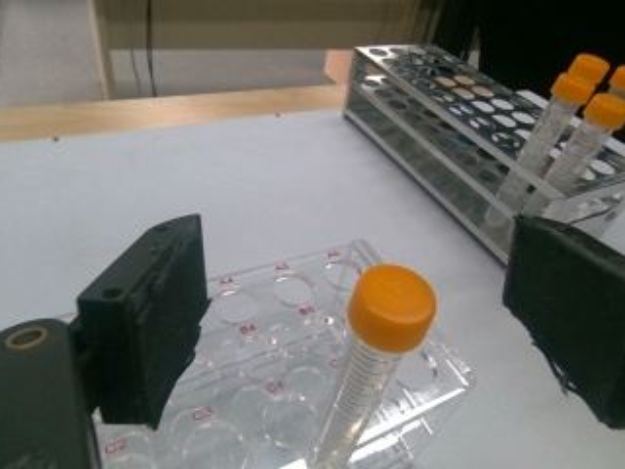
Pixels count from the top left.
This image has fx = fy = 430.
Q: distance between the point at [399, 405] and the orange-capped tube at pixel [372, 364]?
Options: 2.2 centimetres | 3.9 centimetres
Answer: 3.9 centimetres
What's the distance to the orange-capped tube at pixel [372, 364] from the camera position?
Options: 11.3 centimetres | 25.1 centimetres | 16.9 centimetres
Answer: 11.3 centimetres
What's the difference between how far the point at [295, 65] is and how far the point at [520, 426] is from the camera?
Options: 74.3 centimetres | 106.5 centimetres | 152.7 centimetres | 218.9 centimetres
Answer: 218.9 centimetres
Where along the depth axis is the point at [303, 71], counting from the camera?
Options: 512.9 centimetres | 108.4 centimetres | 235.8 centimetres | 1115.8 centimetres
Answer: 235.8 centimetres
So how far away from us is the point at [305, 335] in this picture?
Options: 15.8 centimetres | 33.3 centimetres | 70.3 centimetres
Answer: 15.8 centimetres
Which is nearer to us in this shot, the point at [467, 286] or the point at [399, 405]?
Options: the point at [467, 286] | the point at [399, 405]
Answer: the point at [399, 405]
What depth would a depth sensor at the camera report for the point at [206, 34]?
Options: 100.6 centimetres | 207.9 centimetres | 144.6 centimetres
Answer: 144.6 centimetres
